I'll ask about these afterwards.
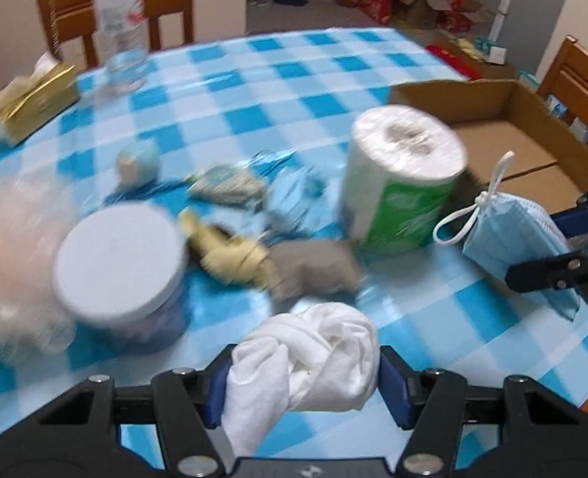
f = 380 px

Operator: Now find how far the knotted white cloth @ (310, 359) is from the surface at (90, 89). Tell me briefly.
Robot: The distance is about 58.6 cm.
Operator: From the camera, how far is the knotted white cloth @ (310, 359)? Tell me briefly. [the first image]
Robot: Depth: 13.0 cm.
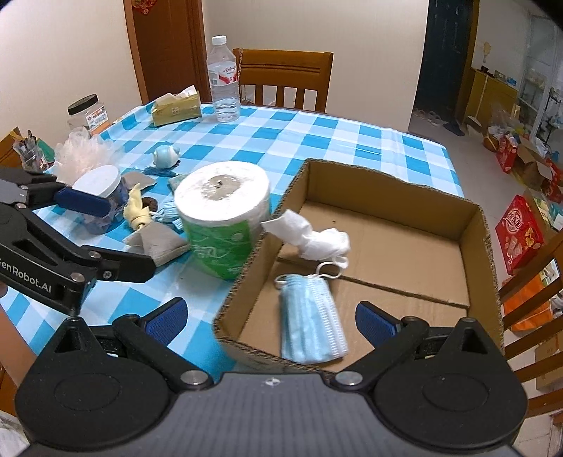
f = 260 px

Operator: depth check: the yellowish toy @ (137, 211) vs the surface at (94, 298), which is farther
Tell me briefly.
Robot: The yellowish toy @ (137, 211) is the farther one.
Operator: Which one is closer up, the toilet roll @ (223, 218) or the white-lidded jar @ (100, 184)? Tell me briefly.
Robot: That's the toilet roll.
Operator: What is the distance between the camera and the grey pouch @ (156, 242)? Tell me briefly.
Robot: About 31.4 cm from the camera.
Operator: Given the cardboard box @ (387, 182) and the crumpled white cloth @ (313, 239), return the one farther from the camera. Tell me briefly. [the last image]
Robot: The cardboard box is further away.
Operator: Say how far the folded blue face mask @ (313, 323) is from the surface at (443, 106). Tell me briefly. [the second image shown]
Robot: Around 409.8 cm.
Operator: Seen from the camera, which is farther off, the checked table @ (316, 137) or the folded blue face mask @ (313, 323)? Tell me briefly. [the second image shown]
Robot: The checked table, by depth.
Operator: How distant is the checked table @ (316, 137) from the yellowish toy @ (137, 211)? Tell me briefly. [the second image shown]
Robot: Roughly 39.5 cm in a straight line.
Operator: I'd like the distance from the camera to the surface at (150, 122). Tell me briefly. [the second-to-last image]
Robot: It's roughly 46.5 cm from the lens.
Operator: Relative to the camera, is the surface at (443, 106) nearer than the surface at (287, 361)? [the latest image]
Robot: nope
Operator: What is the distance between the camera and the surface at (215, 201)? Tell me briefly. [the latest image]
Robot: The camera is 24.8 cm from the surface at (215, 201).
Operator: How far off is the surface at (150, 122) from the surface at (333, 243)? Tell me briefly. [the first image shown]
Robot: Roughly 30.3 cm in a straight line.
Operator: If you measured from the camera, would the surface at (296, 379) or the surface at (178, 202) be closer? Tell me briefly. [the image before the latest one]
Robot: The closer one is the surface at (296, 379).
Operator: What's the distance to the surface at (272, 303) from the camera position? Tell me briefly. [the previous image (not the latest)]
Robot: Close to 31.5 cm.
